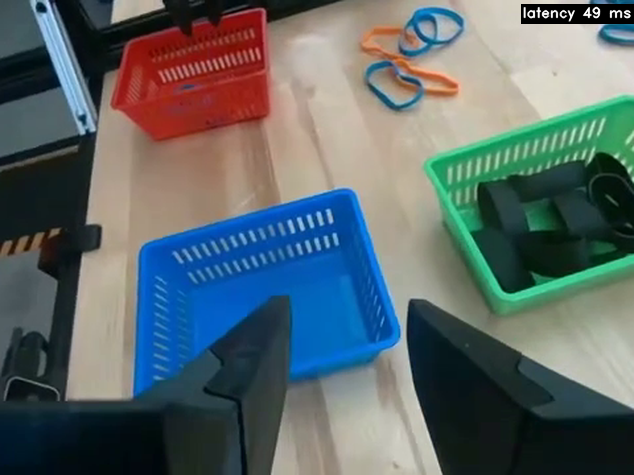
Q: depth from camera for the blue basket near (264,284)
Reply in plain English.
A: Relative to the camera, the blue basket near (264,284) sits at a depth of 321 mm.
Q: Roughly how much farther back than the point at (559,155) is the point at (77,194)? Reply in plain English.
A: The point at (77,194) is more remote from the camera than the point at (559,155) by 106 mm.
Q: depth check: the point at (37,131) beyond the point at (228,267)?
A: yes
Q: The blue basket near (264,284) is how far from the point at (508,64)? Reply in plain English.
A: Between the point at (508,64) and the blue basket near (264,284), the distance is 315 mm.
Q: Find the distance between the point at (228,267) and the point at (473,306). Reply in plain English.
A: The direct distance between the point at (228,267) and the point at (473,306) works out to 177 mm.
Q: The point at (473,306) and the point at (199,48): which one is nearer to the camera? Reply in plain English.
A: Between the point at (473,306) and the point at (199,48), the one more in the foreground is the point at (473,306).
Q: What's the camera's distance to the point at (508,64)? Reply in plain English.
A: In camera coordinates, the point at (508,64) has a depth of 412 mm.
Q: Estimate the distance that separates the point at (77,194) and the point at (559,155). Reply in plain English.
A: In the real scene, the point at (77,194) and the point at (559,155) are separated by 429 mm, point to point.
